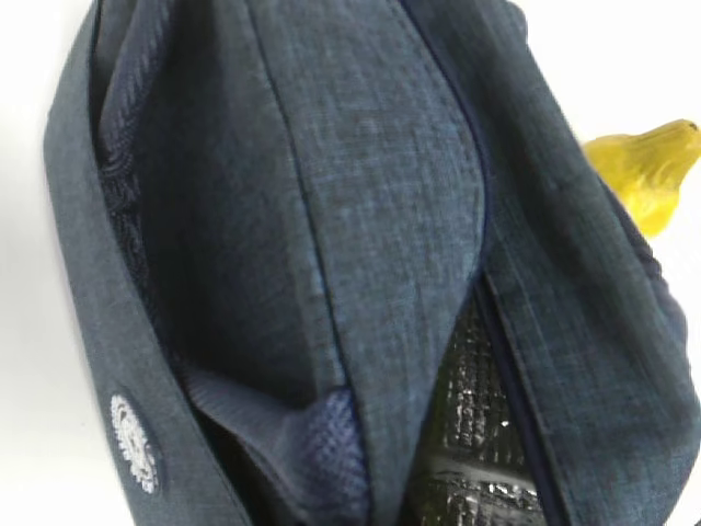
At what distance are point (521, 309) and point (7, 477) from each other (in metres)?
0.187

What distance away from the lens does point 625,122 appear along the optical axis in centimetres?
40.0

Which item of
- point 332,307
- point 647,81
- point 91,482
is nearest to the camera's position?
point 332,307

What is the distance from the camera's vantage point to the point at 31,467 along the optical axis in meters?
0.197

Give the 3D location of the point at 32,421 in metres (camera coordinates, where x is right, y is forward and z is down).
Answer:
(-0.118, 0.202, 0.065)

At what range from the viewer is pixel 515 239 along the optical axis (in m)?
0.136

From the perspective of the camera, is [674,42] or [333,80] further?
[674,42]

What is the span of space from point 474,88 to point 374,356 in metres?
0.079

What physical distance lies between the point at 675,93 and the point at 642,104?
4.7 cm

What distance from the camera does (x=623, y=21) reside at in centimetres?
44.9

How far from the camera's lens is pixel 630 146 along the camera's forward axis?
0.324 meters

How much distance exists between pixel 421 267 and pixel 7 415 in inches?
6.83

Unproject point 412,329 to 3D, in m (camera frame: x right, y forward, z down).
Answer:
(0.013, 0.112, 0.017)

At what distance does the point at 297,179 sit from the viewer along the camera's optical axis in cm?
11.2

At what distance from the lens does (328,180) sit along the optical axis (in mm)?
114

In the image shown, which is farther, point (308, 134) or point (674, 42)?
point (674, 42)

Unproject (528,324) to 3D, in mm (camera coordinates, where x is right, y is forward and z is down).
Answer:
(43, 130, 19)

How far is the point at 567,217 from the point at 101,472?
191 mm

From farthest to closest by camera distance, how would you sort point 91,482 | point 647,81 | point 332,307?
1. point 647,81
2. point 91,482
3. point 332,307

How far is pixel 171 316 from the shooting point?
0.526 ft

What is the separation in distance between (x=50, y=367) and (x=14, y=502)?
0.157 feet

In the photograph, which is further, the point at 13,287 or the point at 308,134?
the point at 13,287

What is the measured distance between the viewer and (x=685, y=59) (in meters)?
0.462
